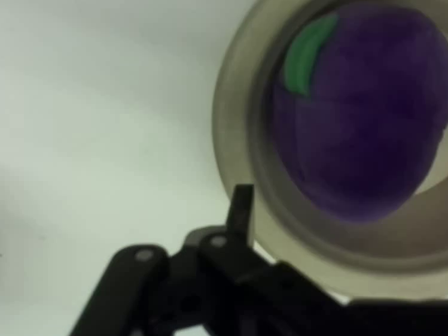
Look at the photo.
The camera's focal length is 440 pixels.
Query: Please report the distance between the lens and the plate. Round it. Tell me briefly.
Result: Maybe 18 cm.
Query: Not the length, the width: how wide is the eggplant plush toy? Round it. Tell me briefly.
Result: 7 cm, roughly.
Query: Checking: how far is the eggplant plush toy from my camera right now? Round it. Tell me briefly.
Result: Estimated at 13 cm.
